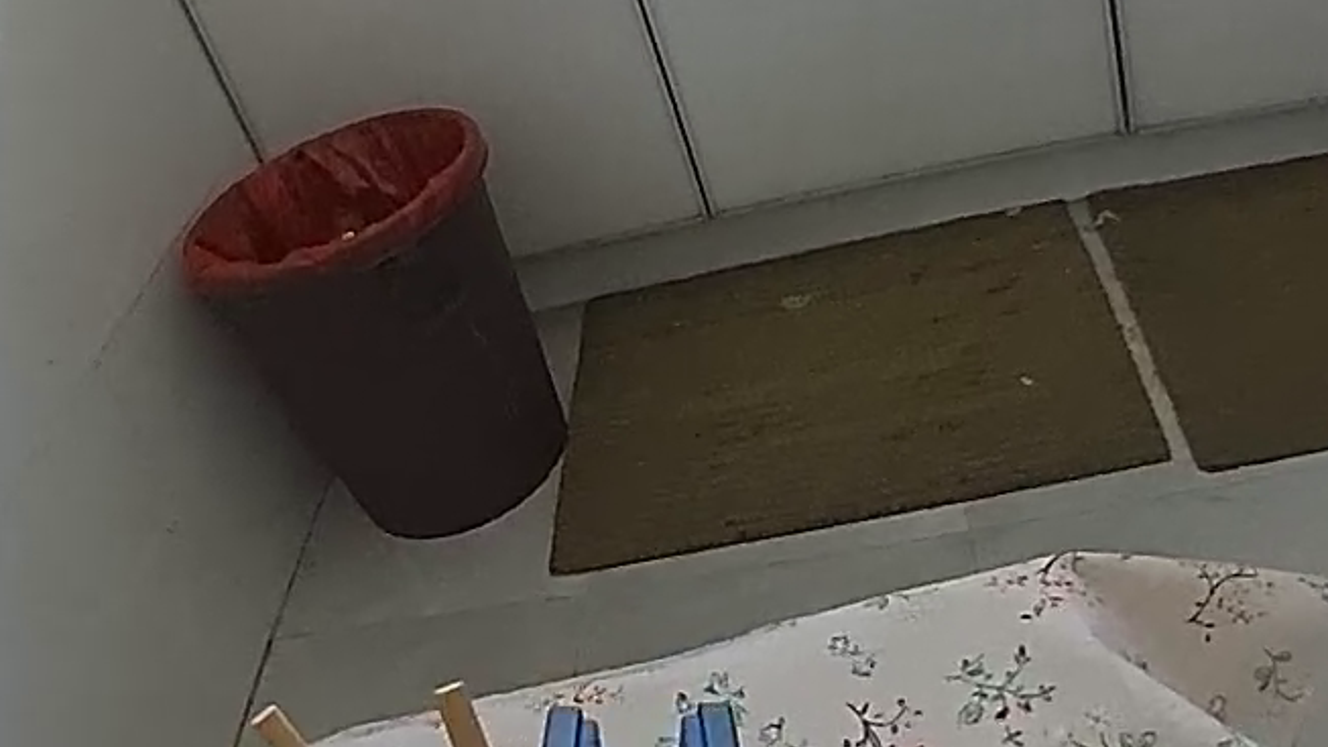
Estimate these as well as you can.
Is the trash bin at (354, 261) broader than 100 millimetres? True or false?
True.
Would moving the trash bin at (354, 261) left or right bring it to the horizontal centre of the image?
Right.
